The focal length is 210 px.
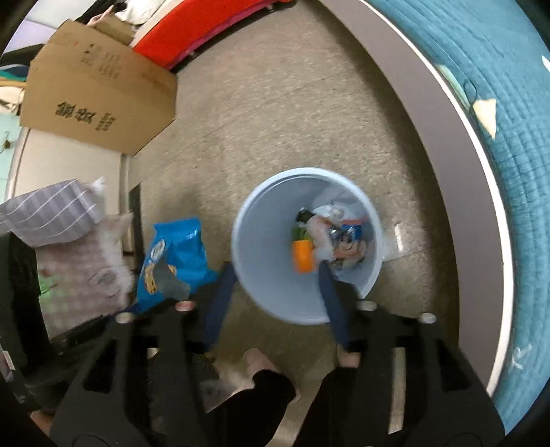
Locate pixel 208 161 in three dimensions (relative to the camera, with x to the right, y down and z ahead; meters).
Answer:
(-0.259, -0.195, 0.762)

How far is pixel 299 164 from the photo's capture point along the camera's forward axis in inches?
23.99

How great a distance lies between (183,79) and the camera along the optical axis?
36.49 inches

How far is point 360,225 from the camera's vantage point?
0.49 m

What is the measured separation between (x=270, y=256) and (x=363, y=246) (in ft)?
0.73

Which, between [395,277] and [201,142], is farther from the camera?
[201,142]

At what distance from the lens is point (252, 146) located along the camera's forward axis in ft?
2.25

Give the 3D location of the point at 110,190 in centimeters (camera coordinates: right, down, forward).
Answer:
(-93.3, -12.3, 91.6)

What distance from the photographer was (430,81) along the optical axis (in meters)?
0.14

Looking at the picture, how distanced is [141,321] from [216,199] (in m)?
0.69

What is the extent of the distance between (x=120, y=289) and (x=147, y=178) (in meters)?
0.83

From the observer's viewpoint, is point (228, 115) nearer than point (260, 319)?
No

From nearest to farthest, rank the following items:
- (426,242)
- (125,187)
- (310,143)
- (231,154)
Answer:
(426,242) → (310,143) → (231,154) → (125,187)

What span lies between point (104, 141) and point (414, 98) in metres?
1.30

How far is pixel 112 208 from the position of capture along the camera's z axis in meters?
0.91

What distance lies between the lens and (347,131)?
555 millimetres

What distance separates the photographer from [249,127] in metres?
0.70
